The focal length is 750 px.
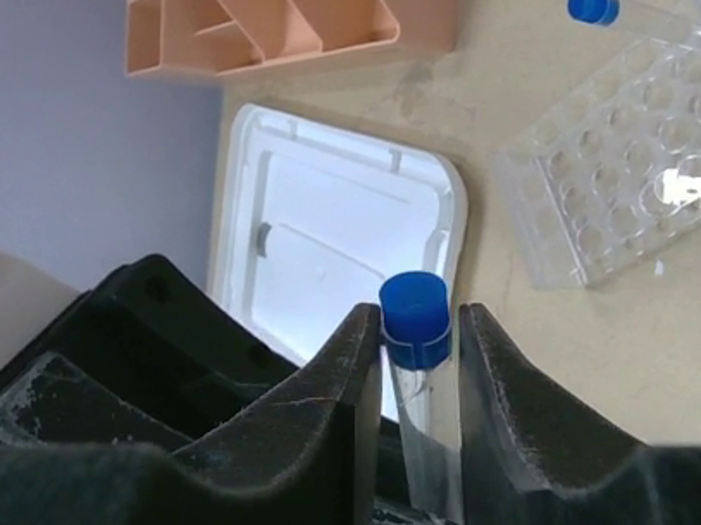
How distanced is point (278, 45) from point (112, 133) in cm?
24.4

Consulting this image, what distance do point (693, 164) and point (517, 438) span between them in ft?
0.904

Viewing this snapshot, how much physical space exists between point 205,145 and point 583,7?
56.5 centimetres

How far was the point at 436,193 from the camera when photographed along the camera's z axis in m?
0.443

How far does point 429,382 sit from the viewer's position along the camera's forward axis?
0.151m

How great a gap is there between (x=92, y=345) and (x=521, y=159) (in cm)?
26.8

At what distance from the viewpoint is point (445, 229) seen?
1.442 ft

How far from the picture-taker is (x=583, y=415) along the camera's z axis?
0.088m

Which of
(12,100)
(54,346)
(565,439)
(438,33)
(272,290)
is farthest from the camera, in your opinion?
(12,100)

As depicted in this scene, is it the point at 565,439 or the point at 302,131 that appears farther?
the point at 302,131

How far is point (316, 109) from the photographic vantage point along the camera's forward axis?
1.871 feet

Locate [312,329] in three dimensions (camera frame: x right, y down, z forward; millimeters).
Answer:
(-27, 51, 575)

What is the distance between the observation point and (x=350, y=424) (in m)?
0.109

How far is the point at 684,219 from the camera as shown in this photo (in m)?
0.319

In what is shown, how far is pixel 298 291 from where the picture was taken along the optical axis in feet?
1.936

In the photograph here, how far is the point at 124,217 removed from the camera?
0.748 metres

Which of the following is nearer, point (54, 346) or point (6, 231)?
point (54, 346)

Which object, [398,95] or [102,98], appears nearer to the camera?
[398,95]

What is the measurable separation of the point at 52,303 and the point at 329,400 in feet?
0.454

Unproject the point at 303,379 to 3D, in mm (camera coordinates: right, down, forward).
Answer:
(-6, 16, 103)

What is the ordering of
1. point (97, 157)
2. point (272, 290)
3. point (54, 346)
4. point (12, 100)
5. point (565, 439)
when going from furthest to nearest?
point (97, 157), point (12, 100), point (272, 290), point (54, 346), point (565, 439)

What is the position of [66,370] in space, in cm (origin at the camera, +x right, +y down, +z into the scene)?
(-6.4, 2.5, 17.8)

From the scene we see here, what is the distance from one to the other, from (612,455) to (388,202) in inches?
16.60
